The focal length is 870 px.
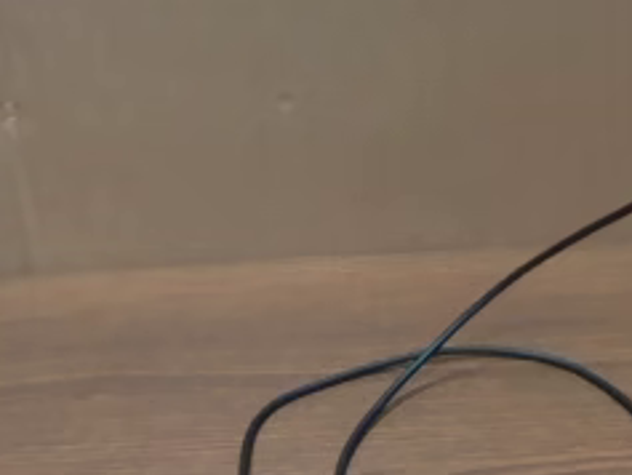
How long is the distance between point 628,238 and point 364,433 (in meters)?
0.31

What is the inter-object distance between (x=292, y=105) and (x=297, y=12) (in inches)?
2.51

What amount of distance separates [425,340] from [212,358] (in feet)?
0.42

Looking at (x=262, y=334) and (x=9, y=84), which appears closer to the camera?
(x=262, y=334)

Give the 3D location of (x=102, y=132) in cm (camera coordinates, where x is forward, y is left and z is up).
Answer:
(61.6, 15.1, 7.4)

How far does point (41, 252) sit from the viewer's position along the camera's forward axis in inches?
25.42

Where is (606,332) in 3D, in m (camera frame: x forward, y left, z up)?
(0.524, -0.177, -0.058)

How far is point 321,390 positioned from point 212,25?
0.877 feet

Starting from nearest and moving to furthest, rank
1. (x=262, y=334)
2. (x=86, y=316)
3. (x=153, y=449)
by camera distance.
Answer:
(x=153, y=449), (x=262, y=334), (x=86, y=316)

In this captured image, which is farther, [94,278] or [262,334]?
[94,278]

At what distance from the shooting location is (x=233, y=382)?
49.0 cm

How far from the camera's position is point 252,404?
46.9 cm

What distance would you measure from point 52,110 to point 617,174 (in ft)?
1.35

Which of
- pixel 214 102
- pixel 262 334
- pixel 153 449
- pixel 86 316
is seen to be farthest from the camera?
pixel 214 102

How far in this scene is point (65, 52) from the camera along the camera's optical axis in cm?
59.7

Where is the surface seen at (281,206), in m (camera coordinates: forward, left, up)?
(0.640, 0.025, 0.022)

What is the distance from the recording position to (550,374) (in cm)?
48.4

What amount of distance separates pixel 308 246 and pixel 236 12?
0.18 m

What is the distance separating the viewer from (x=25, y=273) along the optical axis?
0.65 metres

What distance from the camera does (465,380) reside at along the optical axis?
482 millimetres

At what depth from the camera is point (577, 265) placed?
2.015 feet

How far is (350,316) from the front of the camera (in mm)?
557
